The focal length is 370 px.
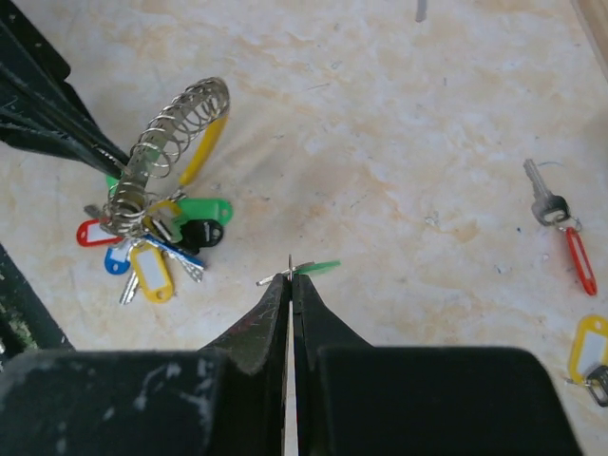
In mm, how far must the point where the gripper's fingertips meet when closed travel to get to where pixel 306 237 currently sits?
137

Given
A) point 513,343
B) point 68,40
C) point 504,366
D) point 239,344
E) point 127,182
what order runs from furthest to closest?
1. point 68,40
2. point 513,343
3. point 127,182
4. point 239,344
5. point 504,366

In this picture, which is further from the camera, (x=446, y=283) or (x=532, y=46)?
(x=532, y=46)

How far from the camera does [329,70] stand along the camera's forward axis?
0.316 meters

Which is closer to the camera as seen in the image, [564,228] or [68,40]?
[564,228]

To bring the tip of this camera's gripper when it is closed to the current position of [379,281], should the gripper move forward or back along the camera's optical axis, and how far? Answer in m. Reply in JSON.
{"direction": "forward", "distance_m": 0.124}

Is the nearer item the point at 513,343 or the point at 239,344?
the point at 239,344

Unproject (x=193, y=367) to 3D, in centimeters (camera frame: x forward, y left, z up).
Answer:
(3.3, 1.0, -1.2)

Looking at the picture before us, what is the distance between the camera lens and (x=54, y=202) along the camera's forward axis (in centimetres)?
31.4

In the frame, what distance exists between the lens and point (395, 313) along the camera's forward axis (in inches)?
10.51

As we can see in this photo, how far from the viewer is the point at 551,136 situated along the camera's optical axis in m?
0.284

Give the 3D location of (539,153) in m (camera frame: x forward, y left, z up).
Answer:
(0.282, -0.180, 0.060)

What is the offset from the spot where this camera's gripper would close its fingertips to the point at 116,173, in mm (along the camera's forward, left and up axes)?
(48, 96, 51)

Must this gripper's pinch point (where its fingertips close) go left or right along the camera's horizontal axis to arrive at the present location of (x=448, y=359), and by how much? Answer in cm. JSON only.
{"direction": "right", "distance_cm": 1.7}

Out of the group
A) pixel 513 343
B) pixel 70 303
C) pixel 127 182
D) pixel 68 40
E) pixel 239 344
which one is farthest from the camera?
pixel 68 40

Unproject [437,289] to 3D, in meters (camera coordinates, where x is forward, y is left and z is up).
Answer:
(0.268, -0.096, -0.042)

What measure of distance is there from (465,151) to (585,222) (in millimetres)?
99

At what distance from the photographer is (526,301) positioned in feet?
0.853

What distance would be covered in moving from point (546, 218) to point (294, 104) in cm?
21.4

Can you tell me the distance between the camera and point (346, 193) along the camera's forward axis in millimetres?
290

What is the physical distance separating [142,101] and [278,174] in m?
0.144

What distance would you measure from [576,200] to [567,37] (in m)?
0.140

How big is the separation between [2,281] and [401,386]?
1.305ft

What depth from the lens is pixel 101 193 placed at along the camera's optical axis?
1.022 feet

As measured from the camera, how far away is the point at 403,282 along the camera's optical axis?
0.271 meters

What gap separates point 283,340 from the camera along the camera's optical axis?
8.3 cm

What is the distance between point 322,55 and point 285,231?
15.8 centimetres
